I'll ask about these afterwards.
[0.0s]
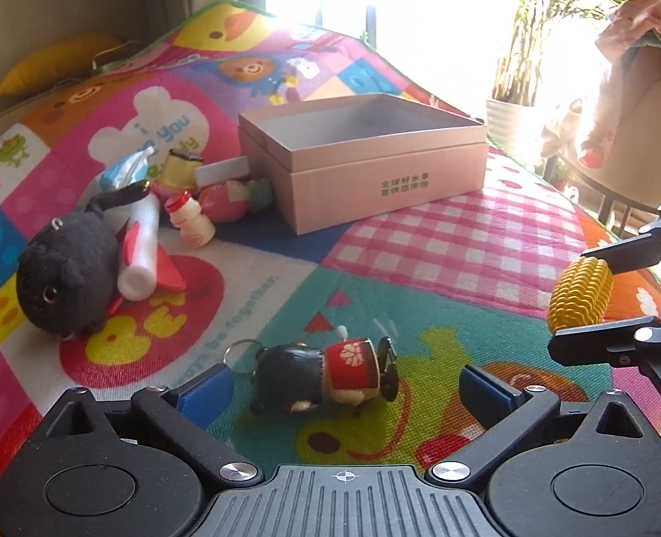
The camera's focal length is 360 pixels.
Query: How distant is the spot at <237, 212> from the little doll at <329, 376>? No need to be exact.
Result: About 19 centimeters.
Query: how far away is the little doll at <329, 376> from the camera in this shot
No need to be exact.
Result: Looks like 14 centimeters.
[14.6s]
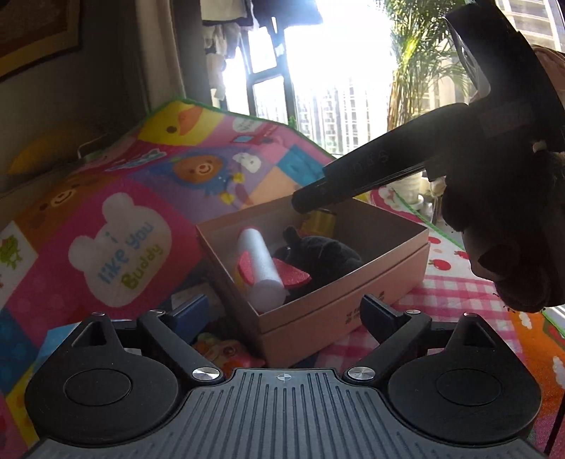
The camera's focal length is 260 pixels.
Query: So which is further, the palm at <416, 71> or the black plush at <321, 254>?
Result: My answer is the palm.
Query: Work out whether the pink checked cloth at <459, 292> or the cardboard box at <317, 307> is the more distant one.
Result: the pink checked cloth
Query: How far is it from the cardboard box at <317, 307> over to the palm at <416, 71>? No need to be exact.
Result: That's roughly 168 centimeters.
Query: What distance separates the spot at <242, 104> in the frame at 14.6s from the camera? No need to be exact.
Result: Roughly 302 centimeters from the viewpoint.
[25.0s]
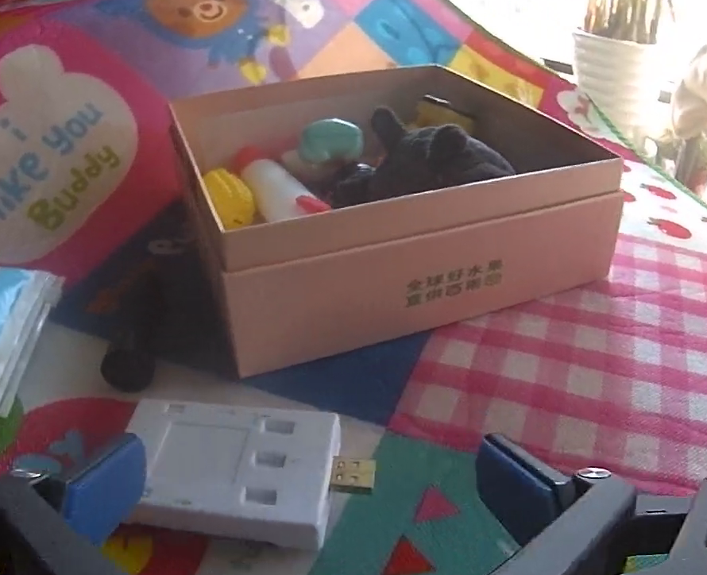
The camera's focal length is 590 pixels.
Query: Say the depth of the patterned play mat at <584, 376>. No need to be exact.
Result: That's 24 centimeters.
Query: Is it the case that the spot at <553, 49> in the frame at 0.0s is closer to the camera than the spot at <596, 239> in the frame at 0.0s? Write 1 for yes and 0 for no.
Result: 0
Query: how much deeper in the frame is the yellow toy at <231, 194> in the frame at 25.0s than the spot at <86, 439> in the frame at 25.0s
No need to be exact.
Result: I'd say 11 centimeters.
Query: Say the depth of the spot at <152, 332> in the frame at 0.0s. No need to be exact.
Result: I'd say 20 centimeters.
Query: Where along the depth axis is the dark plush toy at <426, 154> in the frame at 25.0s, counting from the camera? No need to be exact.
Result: Roughly 27 centimeters from the viewpoint.
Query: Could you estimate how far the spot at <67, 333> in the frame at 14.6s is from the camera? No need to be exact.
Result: Close to 18 centimeters.
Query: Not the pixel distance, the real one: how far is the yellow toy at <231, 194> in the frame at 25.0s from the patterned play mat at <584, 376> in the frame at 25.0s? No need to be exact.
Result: Just about 21 centimeters.
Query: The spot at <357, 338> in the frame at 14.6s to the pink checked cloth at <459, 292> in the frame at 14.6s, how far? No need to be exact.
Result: 14 centimeters
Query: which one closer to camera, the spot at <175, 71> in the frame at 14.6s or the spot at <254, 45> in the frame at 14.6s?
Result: Going with the spot at <175, 71> in the frame at 14.6s.
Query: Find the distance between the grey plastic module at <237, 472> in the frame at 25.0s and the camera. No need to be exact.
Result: The depth is 18 centimeters.
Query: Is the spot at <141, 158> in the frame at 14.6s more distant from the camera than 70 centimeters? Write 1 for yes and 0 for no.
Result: 0
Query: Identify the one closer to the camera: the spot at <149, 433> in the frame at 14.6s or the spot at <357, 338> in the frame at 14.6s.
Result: The spot at <149, 433> in the frame at 14.6s, by the look of it.
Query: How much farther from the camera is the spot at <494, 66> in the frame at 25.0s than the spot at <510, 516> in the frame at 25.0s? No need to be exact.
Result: 46 centimeters more distance.
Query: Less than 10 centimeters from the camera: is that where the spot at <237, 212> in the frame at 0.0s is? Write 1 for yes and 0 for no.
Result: 0
